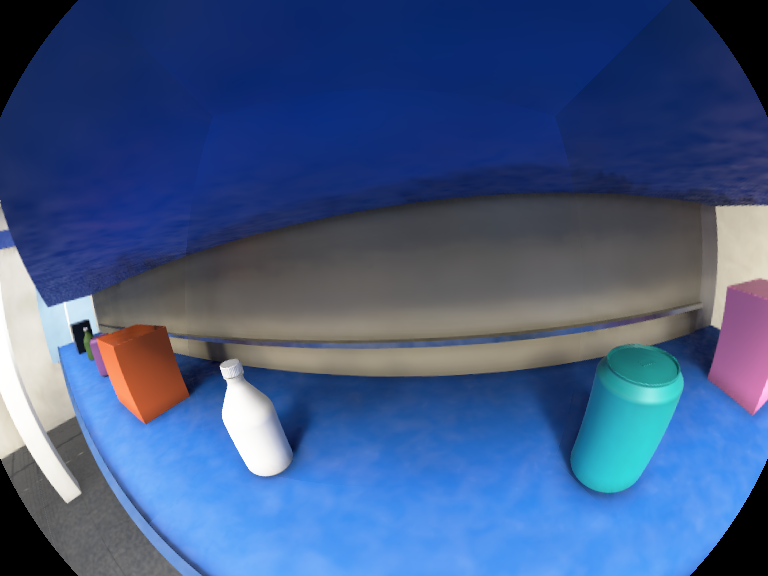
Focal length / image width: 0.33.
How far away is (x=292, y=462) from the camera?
0.34 metres

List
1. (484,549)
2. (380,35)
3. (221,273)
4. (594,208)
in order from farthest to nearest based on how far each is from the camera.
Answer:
(221,273), (594,208), (484,549), (380,35)

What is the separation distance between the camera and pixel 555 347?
0.52 metres

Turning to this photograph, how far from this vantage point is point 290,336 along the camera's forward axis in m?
0.69

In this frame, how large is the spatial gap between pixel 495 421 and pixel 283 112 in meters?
0.52

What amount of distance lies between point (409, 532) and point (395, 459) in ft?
0.47

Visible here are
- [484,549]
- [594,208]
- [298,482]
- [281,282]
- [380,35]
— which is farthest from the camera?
[281,282]

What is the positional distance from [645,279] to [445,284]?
574 millimetres

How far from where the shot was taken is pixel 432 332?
1.915 ft

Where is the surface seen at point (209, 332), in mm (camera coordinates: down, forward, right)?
(168, 789, -659)

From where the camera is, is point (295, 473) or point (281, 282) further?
point (281, 282)

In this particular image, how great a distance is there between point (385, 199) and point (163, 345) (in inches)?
26.99

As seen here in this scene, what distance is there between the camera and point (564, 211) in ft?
1.49

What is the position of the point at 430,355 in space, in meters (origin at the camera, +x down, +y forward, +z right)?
(0.165, 0.596, 0.113)

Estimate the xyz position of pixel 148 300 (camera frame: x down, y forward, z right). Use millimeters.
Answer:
(65, 909, -1220)

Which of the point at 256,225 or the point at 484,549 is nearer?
the point at 484,549

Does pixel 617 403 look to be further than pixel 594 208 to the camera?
No

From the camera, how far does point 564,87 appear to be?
89 millimetres

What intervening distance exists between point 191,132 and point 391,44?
122mm

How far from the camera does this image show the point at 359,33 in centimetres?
6.3

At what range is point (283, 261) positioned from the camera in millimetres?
645

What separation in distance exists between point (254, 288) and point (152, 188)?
578 mm

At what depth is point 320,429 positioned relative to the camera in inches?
17.26
